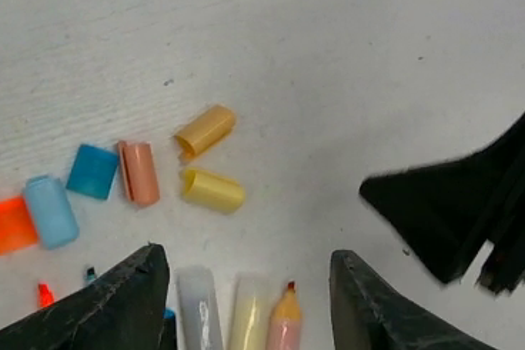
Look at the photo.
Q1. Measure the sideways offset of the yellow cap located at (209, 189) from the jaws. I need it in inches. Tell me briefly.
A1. It comes to 1.4 inches left.

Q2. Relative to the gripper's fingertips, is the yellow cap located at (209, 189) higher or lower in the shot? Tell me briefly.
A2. The yellow cap located at (209, 189) is higher in the shot.

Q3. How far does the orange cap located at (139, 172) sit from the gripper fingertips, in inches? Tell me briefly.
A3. It measures 8.9 inches.

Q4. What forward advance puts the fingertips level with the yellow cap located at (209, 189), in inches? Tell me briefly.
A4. Roughly 6.4 inches.

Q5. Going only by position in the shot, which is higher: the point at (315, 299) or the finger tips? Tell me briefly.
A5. In the shot, the finger tips appear higher than the point at (315, 299).

